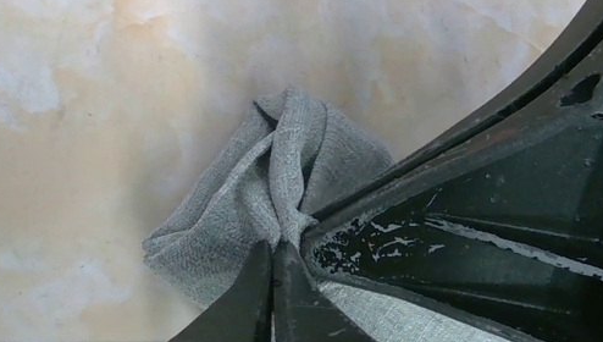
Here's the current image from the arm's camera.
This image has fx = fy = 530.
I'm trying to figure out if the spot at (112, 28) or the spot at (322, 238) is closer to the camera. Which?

the spot at (322, 238)

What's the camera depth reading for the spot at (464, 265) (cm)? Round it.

approximately 14 cm

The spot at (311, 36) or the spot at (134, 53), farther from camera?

the spot at (311, 36)

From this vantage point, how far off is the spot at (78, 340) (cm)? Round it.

approximately 16 cm

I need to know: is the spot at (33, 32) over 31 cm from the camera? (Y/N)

N

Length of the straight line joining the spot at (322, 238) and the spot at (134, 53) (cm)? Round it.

approximately 9 cm

